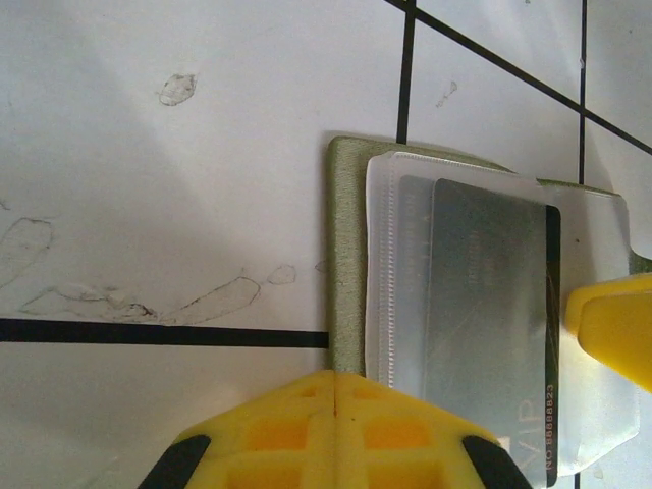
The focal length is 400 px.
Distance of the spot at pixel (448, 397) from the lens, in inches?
Its depth is about 4.1 in.
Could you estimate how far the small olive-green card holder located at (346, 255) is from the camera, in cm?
Depth: 10.4 cm.
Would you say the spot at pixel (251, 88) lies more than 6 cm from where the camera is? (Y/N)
Y.
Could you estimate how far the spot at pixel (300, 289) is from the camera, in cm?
9.8 cm.
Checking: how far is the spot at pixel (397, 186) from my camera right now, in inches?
4.1 in, roughly.
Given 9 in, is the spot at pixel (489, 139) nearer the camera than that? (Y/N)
Y.
